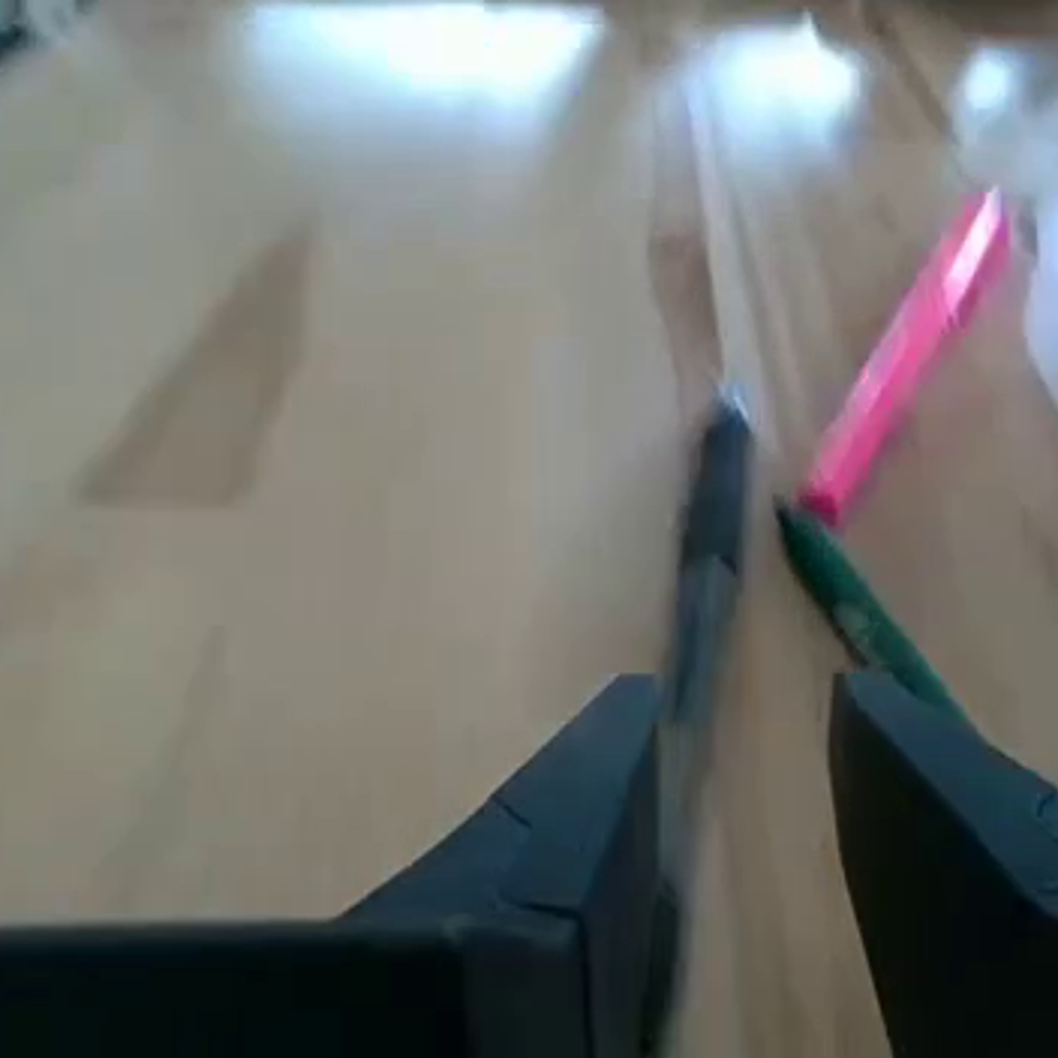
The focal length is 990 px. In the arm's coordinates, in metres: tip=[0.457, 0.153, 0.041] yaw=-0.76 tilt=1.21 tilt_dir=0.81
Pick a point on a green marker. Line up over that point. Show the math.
Green marker: pixel (864, 626)
Going straight down, the gripper lands at: (719, 908)
Gap right in the image ≈ 0.027 m
Gap up in the image ≈ 0.049 m
Image right, in the arm's axes = (cos(yaw), sin(yaw)) = (cos(-0.76), sin(-0.76)) = (0.725, -0.689)
Image up, in the arm's axes = (-sin(yaw), cos(yaw)) = (0.689, 0.725)
Move = gap right * image right + gap up * image up = 0.027 * (0.725, -0.689) + 0.049 * (0.689, 0.725) = (0.053, 0.017) m
New position = tip + move = (0.457, 0.153) + (0.053, 0.017) = (0.510, 0.170) m
Length of the move = sqrt(0.053^2 + 0.017^2) = 0.056 m
Lined up before moving (within 0.02 m)? 0.056 >= 0.02, so no
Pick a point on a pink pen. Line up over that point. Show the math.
Pink pen: pixel (933, 317)
Going straight down, the gripper lands at: (719, 908)
Gap right in the image ≈ 0.058 m
Gap up in the image ≈ 0.145 m
Image right, in the arm's axes = (cos(yaw), sin(yaw)) = (cos(-0.76), sin(-0.76)) = (0.725, -0.689)
Image up, in the arm's axes = (-sin(yaw), cos(yaw)) = (0.689, 0.725)
Move = gap right * image right + gap up * image up = 0.058 * (0.725, -0.689) + 0.145 * (0.689, 0.725) = (0.142, 0.065) m
New position = tip + move = (0.457, 0.153) + (0.142, 0.065) = (0.599, 0.218) m
Length of the move = sqrt(0.142^2 + 0.065^2) = 0.156 m
Lined up before moving (within 0.02 m)? 0.156 >= 0.02, so no
